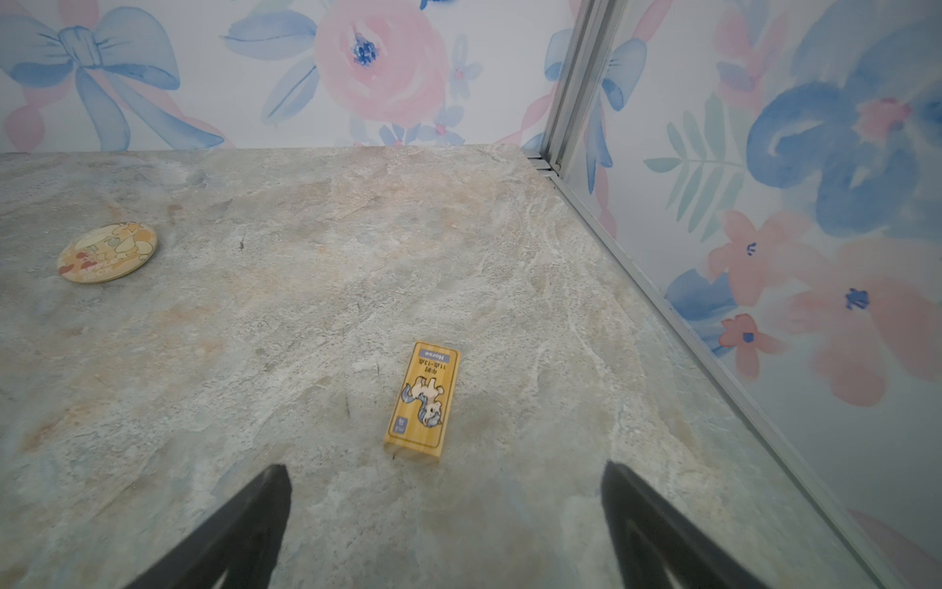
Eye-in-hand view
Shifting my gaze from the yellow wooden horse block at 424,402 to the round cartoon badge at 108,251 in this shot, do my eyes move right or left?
left
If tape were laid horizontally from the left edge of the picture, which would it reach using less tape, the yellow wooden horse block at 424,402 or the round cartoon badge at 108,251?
the round cartoon badge
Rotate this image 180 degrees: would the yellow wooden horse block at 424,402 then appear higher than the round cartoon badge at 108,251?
yes
